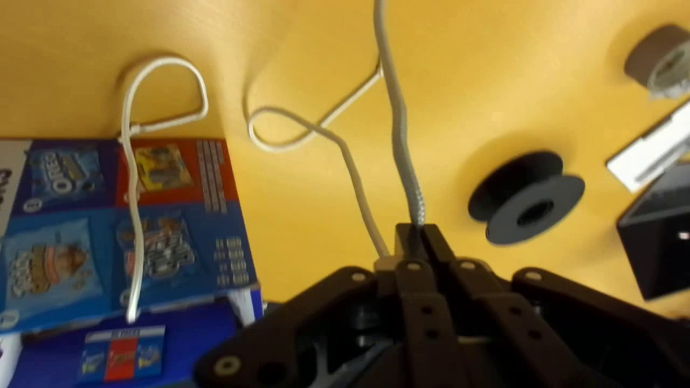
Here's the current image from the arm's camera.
The spot at pixel (568, 98) is how far from the camera? Answer in a sentence. The spot at pixel (568, 98) has a depth from the camera of 65.5 centimetres.
Tell me the distance from the viewpoint to the spot at pixel (68, 230). Answer in a sentence. From the look of it, the spot at pixel (68, 230) is 34.4 centimetres from the camera.
Report the depth value at the spot at pixel (87, 341). Answer in a sentence. The estimated depth of the spot at pixel (87, 341) from the camera is 42.8 centimetres.
What's the extra depth of the spot at pixel (618, 72) beyond the spot at pixel (342, 112)? Answer in a sentence. The difference in camera distance, the spot at pixel (618, 72) minus the spot at pixel (342, 112), is 10.1 centimetres.
Determine whether the spot at pixel (429, 306) is located at a distance greater than 6 centimetres from the camera. Return a boolean. true
What is the depth value of the spot at pixel (518, 187)? Answer in a sentence. The depth of the spot at pixel (518, 187) is 71.8 centimetres.
